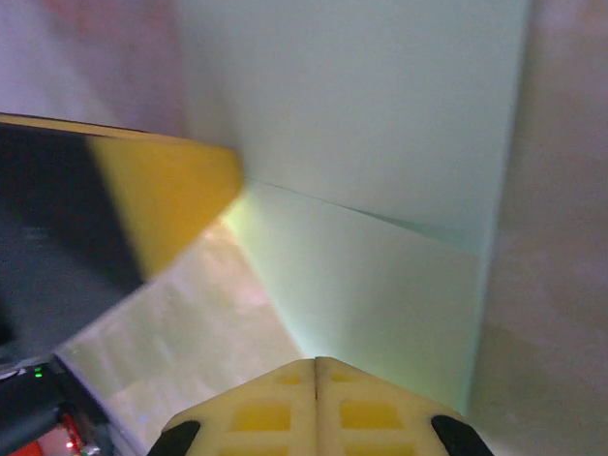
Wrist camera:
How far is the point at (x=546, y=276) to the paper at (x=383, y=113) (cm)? 4.5 cm
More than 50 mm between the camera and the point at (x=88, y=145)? yes
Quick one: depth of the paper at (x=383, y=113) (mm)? 81 mm
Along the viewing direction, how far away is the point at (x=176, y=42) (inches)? 4.7 in
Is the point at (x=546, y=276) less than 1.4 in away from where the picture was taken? no
